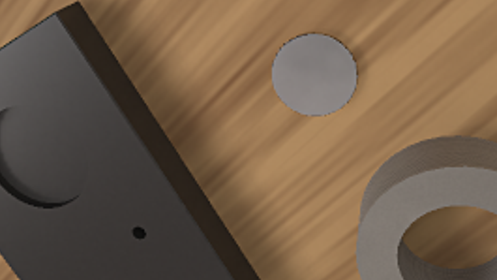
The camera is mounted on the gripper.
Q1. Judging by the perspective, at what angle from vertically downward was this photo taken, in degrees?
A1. About 27°.

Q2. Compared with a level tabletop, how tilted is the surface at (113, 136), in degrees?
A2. About 0°.

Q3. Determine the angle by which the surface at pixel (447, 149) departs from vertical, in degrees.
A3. About 0°.

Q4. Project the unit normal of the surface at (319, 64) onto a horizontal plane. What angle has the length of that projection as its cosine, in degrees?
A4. About 90°.

